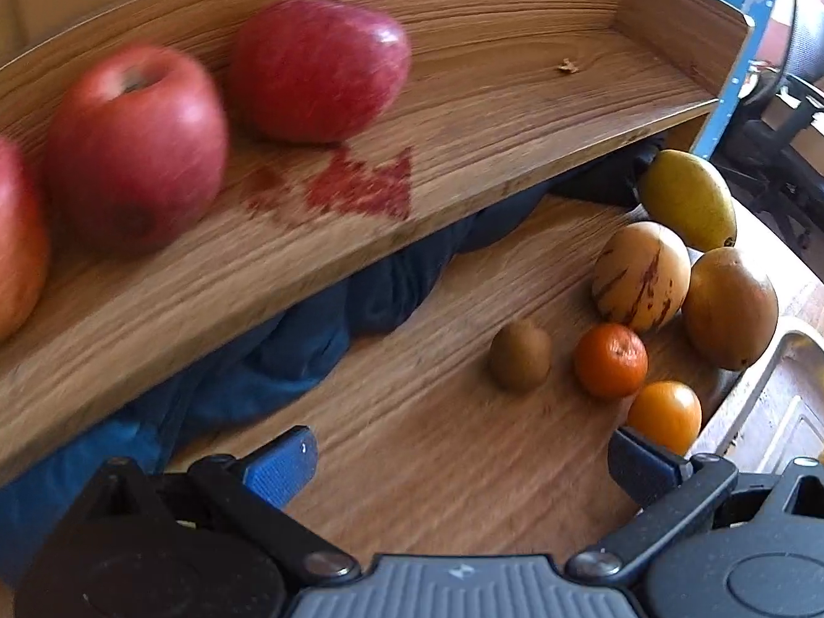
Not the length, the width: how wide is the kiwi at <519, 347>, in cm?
2.7 cm
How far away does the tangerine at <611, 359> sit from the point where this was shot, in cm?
18.4 cm
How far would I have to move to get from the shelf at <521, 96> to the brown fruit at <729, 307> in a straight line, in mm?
147 mm
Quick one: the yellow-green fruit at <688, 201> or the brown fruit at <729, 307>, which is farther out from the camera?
the yellow-green fruit
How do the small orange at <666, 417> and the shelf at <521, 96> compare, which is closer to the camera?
the small orange
